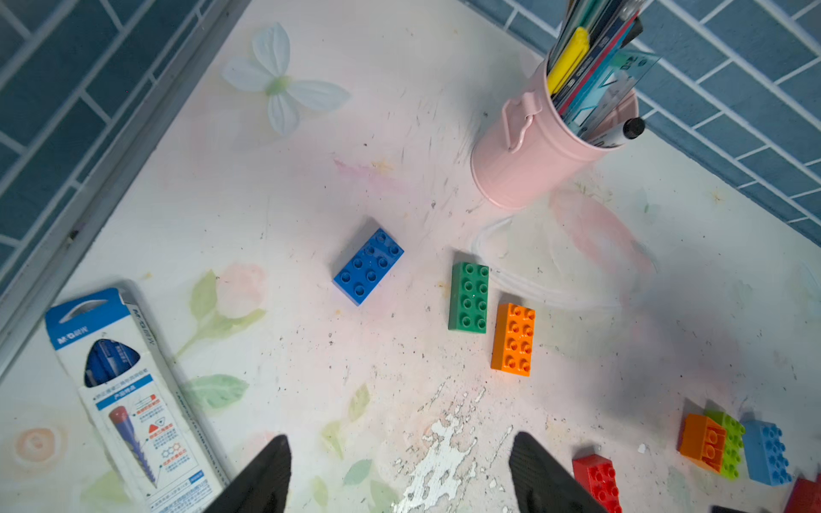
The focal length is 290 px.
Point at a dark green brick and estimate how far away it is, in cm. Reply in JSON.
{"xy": [468, 282], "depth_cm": 28.7}
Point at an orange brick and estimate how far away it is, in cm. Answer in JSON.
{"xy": [514, 317], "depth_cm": 29.7}
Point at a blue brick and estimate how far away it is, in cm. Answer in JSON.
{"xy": [374, 259], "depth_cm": 27.2}
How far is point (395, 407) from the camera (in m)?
0.27
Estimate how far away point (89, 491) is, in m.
0.21
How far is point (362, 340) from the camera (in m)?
0.28
